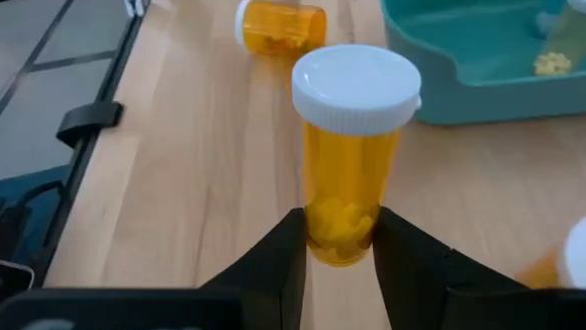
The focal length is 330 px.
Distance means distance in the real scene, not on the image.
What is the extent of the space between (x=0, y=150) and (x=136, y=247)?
6.219 ft

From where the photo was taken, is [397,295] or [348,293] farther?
[348,293]

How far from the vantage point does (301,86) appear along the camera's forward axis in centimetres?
6.3

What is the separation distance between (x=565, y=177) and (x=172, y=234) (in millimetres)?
245

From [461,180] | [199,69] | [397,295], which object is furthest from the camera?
[199,69]

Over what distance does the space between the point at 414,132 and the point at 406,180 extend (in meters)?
0.038

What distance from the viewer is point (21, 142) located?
5.251 feet

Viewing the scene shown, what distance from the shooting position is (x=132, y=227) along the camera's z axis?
23.2 centimetres

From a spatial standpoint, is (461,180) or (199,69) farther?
(199,69)

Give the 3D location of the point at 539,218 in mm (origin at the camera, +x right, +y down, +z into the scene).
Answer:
(136, 29, 174)

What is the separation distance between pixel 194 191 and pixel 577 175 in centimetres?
24.1

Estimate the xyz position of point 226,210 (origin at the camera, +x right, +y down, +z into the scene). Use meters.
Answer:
(-0.044, 0.030, 0.222)

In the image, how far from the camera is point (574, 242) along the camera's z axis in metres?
0.108

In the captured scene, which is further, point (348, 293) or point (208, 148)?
point (208, 148)

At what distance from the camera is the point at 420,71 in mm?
170

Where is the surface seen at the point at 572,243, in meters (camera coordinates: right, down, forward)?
(0.096, 0.027, 0.108)

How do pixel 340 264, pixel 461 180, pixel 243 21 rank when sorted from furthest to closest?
pixel 243 21 → pixel 461 180 → pixel 340 264

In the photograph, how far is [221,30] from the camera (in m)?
0.332

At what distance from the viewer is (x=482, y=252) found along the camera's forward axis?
172mm

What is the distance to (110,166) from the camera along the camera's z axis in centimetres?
26.8

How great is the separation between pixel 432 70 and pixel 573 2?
90 millimetres

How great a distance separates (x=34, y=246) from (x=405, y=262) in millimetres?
267

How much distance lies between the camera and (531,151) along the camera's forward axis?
19.4cm
